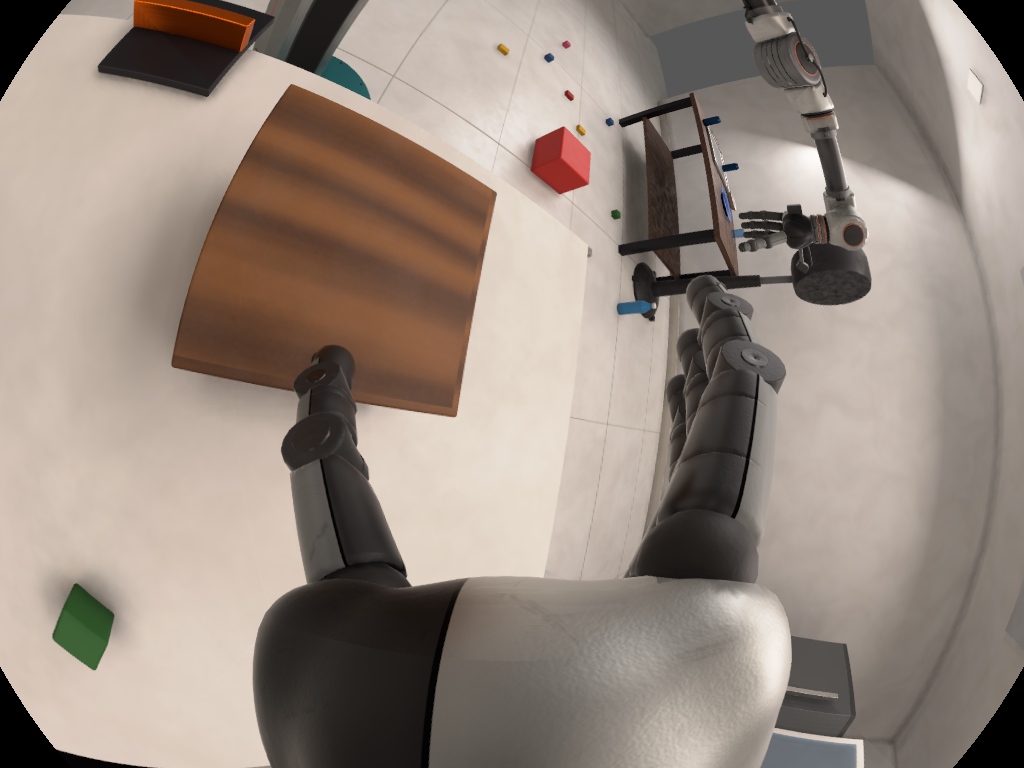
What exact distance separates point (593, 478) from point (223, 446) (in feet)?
6.641

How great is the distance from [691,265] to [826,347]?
56.37 inches

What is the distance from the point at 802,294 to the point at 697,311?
8.241ft

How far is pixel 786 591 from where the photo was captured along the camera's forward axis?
69.39 inches

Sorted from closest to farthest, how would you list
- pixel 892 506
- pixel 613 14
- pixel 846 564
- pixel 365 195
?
pixel 365 195
pixel 892 506
pixel 846 564
pixel 613 14

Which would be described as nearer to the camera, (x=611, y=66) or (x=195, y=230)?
(x=195, y=230)

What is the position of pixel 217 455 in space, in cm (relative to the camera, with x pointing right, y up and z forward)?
(-25.0, -6.1, 22.2)

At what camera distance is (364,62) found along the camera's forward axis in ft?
2.900

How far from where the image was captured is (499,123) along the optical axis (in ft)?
4.601

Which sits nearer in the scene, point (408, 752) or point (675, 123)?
point (408, 752)

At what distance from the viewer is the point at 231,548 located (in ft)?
0.731

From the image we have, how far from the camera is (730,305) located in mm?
91

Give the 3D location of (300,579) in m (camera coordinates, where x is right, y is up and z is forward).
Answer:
(-0.210, -0.194, 0.269)

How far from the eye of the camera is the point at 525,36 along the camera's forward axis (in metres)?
1.509

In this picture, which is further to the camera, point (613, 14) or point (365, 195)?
point (613, 14)

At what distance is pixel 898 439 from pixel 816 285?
133.7 centimetres

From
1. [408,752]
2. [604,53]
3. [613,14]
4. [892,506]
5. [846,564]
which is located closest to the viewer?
[408,752]

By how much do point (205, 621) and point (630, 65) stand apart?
496.6 cm

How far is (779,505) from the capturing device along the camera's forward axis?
78.70 inches

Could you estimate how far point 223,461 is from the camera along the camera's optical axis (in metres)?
0.226

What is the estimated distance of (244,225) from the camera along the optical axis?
5.17 inches

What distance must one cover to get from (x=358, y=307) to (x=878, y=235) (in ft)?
11.681

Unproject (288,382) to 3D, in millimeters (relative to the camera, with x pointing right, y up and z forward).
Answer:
(-115, 1, 157)
